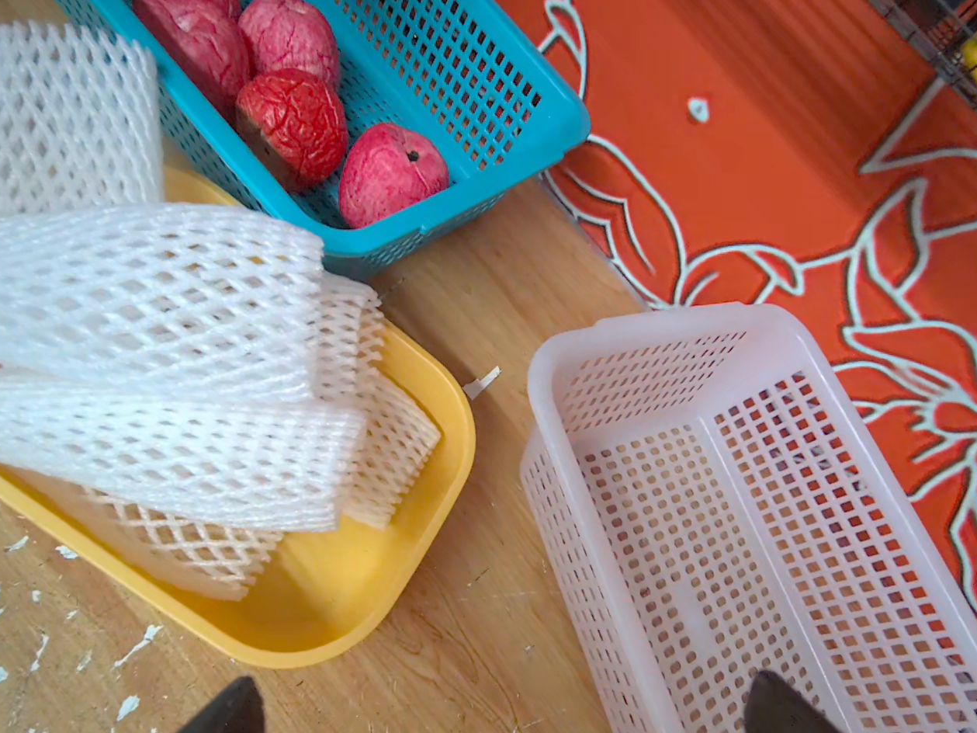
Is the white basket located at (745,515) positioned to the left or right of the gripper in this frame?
right
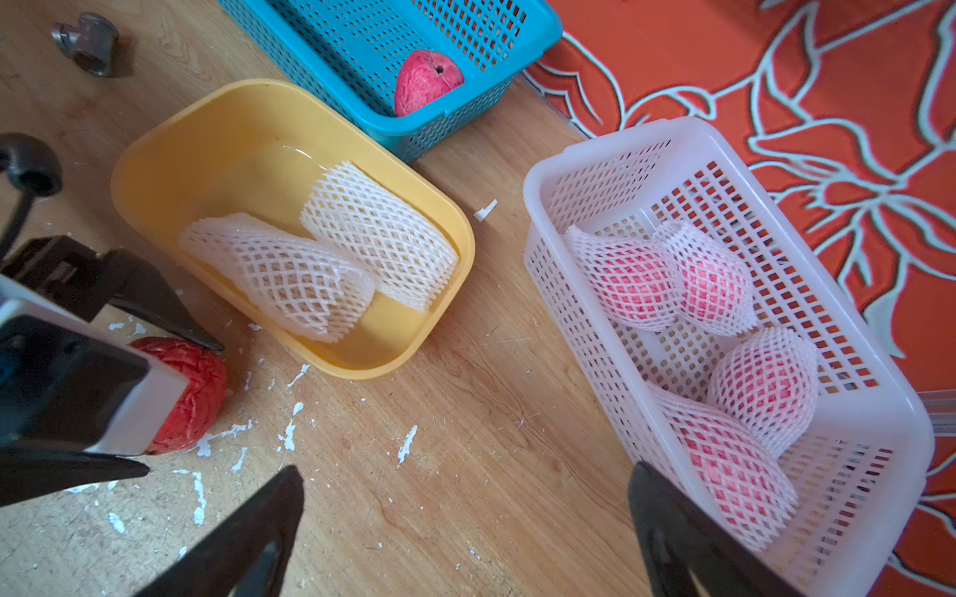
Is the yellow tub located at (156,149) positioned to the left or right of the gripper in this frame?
left
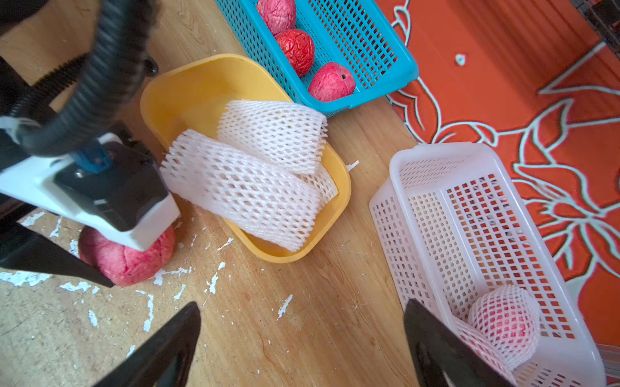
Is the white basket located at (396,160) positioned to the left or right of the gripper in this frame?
right
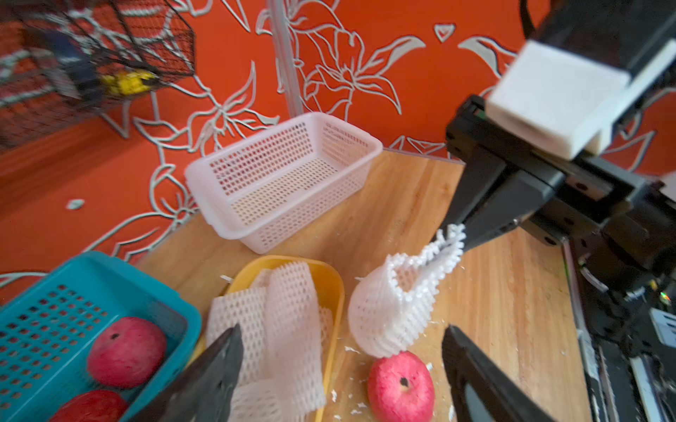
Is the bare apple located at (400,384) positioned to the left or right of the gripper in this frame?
right
